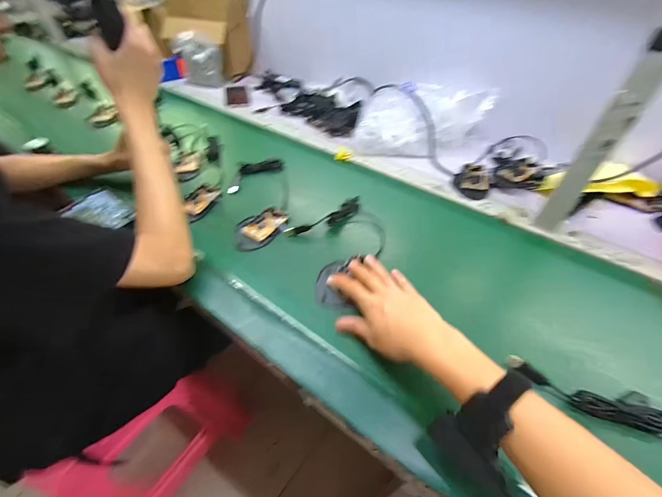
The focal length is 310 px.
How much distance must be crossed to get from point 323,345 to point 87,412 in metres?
0.574

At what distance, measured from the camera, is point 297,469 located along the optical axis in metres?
0.944

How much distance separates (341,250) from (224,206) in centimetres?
24.0

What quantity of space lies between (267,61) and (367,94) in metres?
0.392

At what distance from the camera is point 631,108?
396 millimetres

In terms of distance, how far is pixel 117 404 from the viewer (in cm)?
68.3

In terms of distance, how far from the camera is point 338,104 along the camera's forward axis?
872 millimetres

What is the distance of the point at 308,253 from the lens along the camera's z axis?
0.560 m

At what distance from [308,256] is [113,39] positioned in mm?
407

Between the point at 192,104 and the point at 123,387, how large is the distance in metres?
0.732

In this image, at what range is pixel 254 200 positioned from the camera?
629mm

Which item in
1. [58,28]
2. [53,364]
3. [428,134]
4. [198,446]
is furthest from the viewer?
[58,28]

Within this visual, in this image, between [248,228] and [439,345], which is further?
[248,228]

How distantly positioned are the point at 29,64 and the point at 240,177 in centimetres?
107.1

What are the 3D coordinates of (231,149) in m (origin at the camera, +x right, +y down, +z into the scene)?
(-0.228, -0.228, 0.719)

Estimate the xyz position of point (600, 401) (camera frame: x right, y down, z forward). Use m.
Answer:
(0.294, 0.167, 0.341)

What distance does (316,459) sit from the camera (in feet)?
3.165

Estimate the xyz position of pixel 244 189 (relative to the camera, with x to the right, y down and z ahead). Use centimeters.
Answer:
(-17.5, -12.0, 63.4)

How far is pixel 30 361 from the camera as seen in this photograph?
545 millimetres

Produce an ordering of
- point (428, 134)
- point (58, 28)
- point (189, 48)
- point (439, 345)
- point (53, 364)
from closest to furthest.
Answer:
point (439, 345), point (53, 364), point (428, 134), point (189, 48), point (58, 28)

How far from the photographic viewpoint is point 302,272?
0.560m

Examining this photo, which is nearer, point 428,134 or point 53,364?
point 53,364

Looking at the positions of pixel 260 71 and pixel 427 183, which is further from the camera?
pixel 260 71
